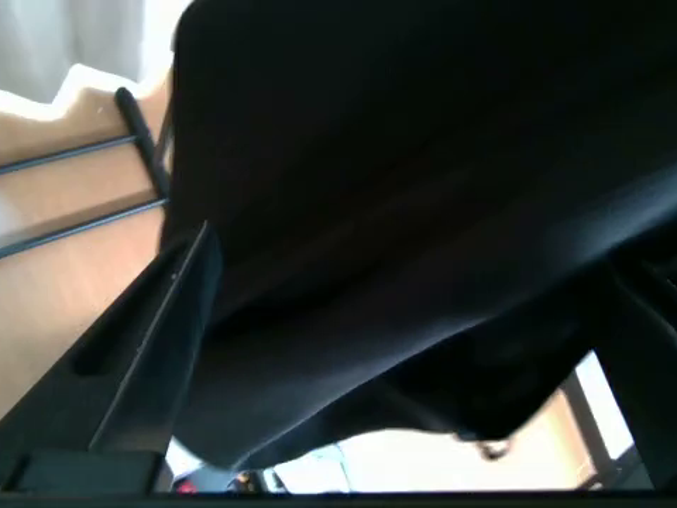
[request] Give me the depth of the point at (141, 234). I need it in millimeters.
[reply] 1066
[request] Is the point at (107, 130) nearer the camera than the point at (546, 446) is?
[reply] Yes.
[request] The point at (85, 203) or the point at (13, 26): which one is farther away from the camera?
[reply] point at (85, 203)
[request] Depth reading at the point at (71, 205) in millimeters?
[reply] 1013
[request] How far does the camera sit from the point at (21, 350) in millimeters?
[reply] 930
